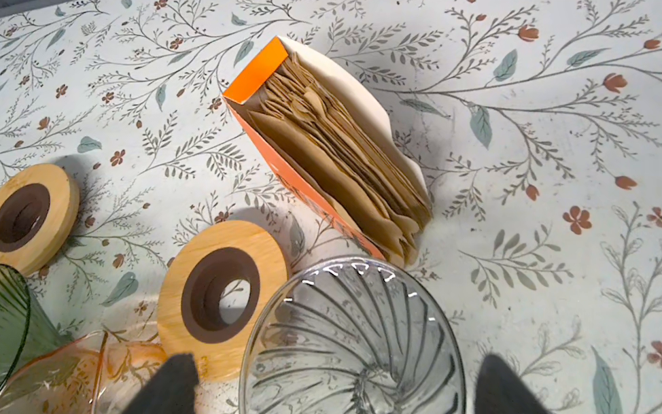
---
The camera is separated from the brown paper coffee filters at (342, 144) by 28.3 centimeters.
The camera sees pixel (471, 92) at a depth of 35.6 centimeters.
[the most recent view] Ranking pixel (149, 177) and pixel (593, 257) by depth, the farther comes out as pixel (149, 177).
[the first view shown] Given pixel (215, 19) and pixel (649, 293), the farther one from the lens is pixel (215, 19).
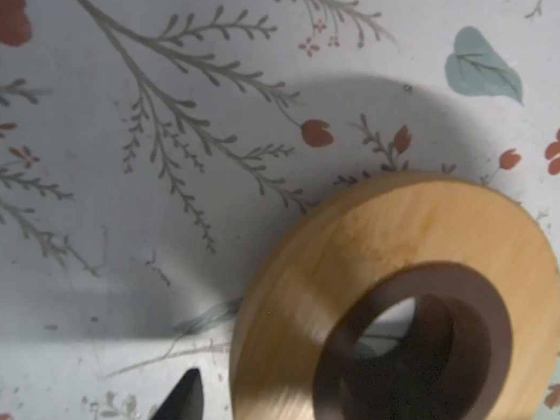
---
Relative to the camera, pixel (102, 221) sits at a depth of 9.8 centimeters.
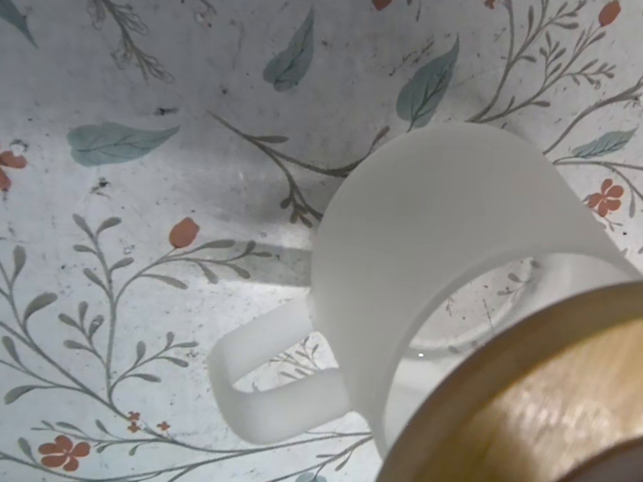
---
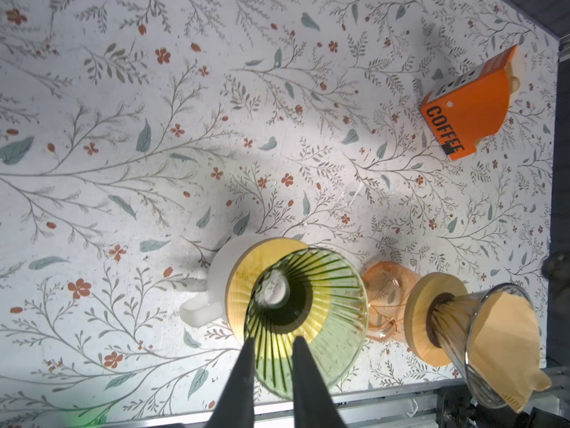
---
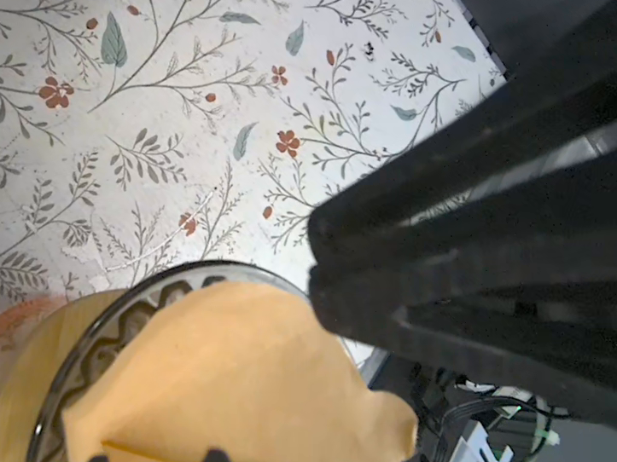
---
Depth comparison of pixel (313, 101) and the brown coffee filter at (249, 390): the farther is pixel (313, 101).
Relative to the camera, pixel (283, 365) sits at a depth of 15.5 centimeters.
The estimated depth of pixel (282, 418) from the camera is 14.9 centimeters.
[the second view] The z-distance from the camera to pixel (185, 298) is 10.9 centimeters.
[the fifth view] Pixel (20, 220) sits 27.0 centimeters from the camera.
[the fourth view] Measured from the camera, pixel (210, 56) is 28.7 centimeters away.
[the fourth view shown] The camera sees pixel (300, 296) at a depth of 22.3 centimeters.
